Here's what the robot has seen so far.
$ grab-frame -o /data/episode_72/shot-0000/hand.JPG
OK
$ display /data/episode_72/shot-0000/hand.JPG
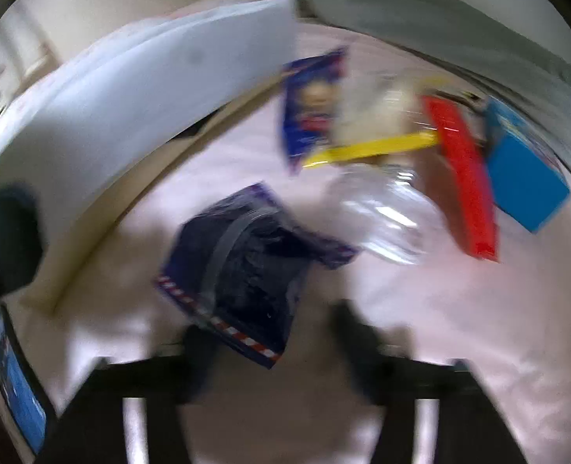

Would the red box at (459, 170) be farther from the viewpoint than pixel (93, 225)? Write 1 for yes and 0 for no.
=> 0
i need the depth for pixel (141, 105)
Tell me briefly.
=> About 10.4 cm from the camera.
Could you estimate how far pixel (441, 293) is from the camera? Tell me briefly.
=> 10.7 cm, roughly.
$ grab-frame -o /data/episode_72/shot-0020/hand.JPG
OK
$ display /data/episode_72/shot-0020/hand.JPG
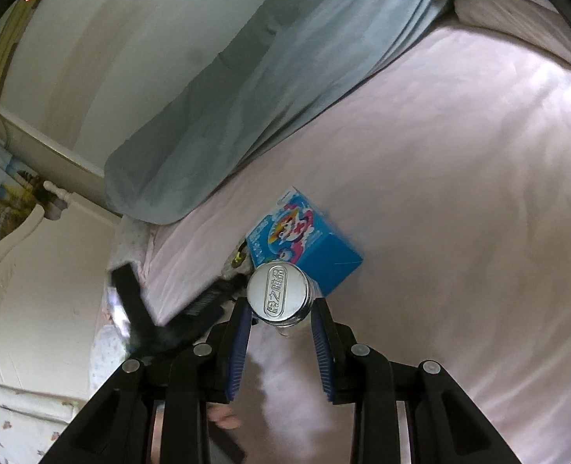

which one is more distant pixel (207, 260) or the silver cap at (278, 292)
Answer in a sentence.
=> Pixel (207, 260) lies farther out.
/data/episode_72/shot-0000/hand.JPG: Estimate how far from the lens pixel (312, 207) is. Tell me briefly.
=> Roughly 13.8 cm from the viewpoint.
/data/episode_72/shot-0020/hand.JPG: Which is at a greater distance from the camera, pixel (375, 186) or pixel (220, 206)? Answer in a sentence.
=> It would be pixel (220, 206).
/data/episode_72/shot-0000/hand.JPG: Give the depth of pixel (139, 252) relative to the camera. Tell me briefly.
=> Around 12.6 cm.
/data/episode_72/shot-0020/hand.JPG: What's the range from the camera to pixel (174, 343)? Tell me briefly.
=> Maybe 15.1 cm.
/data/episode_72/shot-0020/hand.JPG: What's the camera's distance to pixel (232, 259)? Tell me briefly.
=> 31.3 cm or so.
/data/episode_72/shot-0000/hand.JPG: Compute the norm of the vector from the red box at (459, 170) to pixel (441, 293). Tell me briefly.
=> About 6.7 cm.
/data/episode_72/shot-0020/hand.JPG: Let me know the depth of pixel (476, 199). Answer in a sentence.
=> Its depth is about 16.5 cm.
